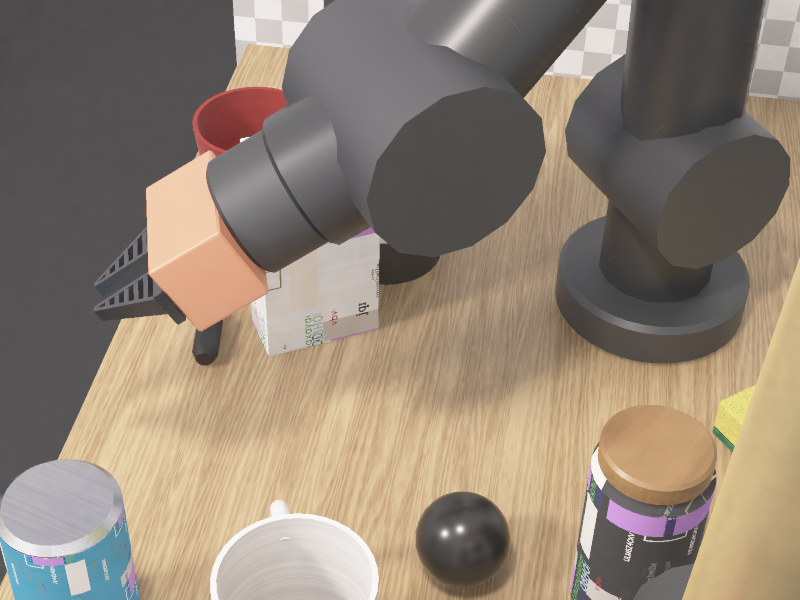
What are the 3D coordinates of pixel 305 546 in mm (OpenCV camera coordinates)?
(-52, 135, 768)

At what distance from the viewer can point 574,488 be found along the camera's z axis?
35.67 inches

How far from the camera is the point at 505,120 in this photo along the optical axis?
724mm

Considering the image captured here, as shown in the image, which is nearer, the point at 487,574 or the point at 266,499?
the point at 487,574

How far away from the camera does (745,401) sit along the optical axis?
0.925 m

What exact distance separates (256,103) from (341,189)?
1.076ft

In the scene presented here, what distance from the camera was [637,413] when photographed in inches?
30.18

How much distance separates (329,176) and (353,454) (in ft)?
0.812

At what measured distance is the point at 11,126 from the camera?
2667 millimetres

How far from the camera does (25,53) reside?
285.9 centimetres

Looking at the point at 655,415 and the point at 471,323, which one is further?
the point at 471,323

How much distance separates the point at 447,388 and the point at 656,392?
145mm

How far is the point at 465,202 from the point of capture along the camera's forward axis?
0.748m

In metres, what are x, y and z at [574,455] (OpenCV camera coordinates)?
(0.115, 0.103, 0.927)

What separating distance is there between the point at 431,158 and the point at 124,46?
229.1 cm

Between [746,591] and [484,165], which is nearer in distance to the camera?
[746,591]

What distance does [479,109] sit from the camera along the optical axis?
2.332ft
